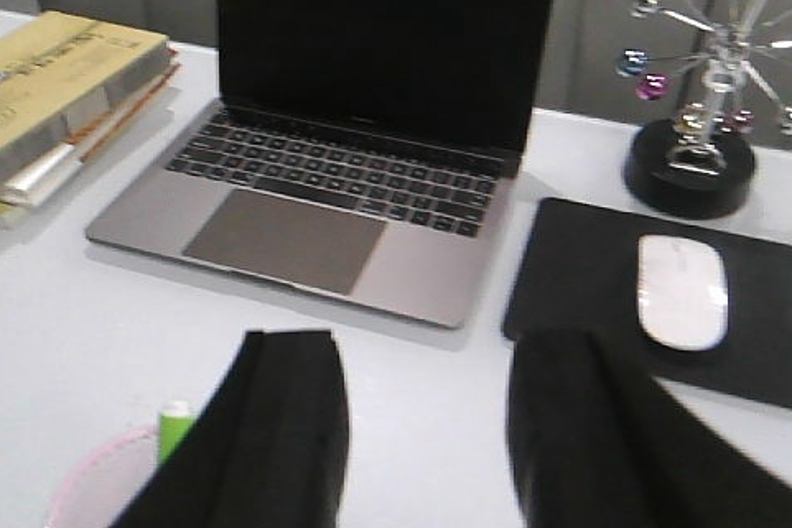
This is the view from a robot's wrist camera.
<question>Looking at the mouse, how wide is it? (in centimetres) Just the number.</question>
<answer>6.2</answer>
<question>If you measured from the camera, would the laptop or the mouse be closer?</question>
<answer>mouse</answer>
<question>Camera distance of the green marker located at (175, 415)? (in centimetres) Just the number.</question>
<answer>36.6</answer>
<question>What is the Euclidean distance between the green marker located at (175, 415) and the mouse located at (684, 300)? (in centimetres) Just the number.</question>
<answer>35.7</answer>
